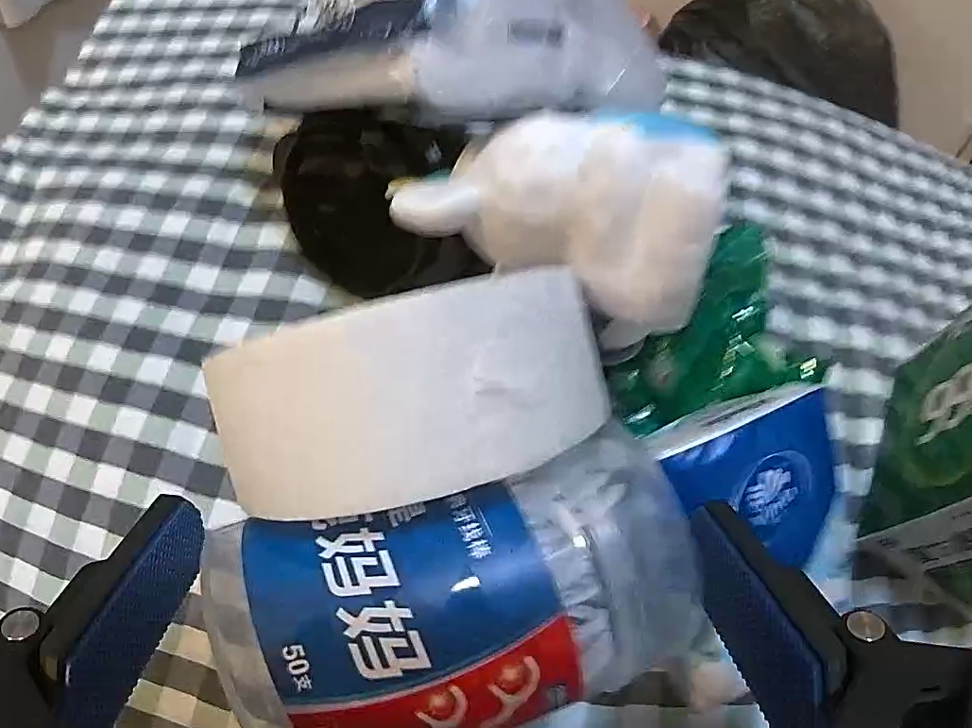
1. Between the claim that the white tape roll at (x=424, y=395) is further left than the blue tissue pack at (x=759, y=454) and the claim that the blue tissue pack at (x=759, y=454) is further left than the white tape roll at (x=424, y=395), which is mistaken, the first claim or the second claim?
The second claim
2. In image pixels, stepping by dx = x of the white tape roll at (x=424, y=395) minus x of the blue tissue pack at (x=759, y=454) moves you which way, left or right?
Left
